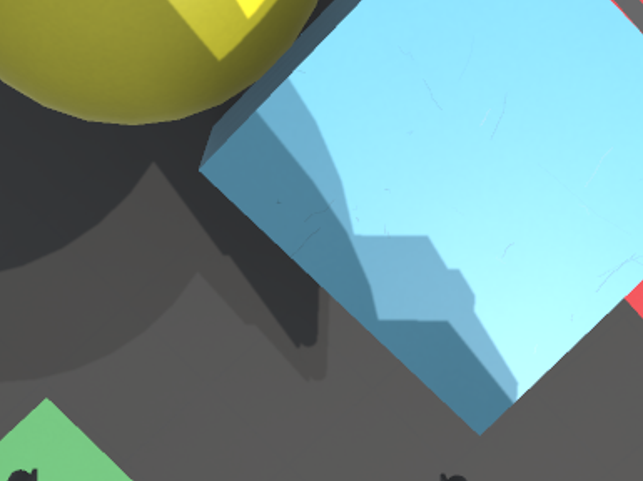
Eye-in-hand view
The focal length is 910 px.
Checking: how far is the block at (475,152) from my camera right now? about 10.2 cm
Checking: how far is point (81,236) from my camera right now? about 15.8 cm
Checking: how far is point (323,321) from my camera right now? about 16.6 cm
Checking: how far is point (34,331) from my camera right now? about 16.1 cm
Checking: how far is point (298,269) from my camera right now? about 16.3 cm
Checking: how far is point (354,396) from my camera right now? about 16.9 cm
